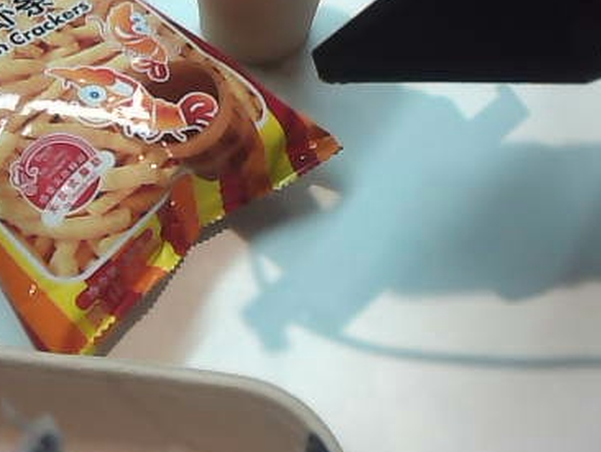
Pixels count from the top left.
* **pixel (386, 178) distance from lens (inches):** 12.9
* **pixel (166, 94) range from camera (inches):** 10.7
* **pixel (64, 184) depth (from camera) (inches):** 9.7
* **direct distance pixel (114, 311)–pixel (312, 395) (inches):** 3.2
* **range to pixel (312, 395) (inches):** 11.2
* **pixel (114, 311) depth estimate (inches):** 10.0
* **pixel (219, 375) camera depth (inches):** 9.2
